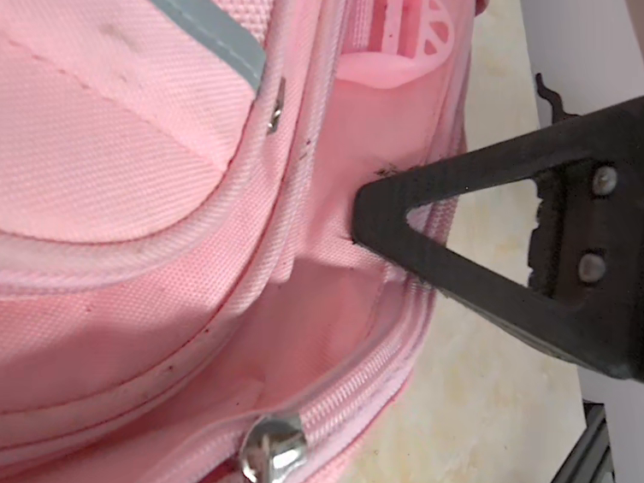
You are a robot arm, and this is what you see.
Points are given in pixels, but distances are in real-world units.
Operator: Measure the straight-line distance from point (131, 2) to point (53, 285).
Robot: roughly 4.5 centimeters
Operator: What's the straight distance from point (428, 84) over to point (227, 323)?
Robot: 10.0 centimeters
Operator: Camera-wise, point (227, 323) or point (150, 94), which is closer?
Robot: That's point (150, 94).
Operator: Tell me the distance from the viewpoint to point (131, 2).
Robot: Maybe 9.5 centimeters.
Operator: Work out which of point (428, 84) and point (47, 368) is closer to the camera.
Robot: The closer one is point (47, 368).
Operator: Which is nearer to us in this shot, point (542, 257) or point (53, 285)?
Robot: Point (53, 285) is closest.
